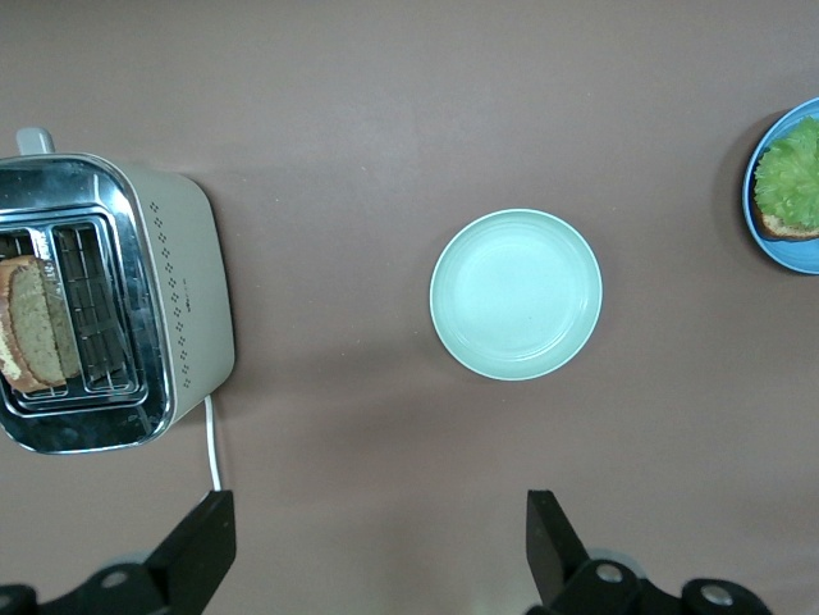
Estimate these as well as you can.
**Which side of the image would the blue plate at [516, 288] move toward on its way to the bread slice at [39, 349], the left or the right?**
left

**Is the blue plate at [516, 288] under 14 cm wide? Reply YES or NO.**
NO

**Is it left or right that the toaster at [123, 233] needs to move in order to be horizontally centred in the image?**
right

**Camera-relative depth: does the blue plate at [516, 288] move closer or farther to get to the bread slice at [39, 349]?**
closer

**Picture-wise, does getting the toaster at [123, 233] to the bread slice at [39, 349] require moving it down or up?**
down

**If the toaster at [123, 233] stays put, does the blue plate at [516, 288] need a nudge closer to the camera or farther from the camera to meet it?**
closer

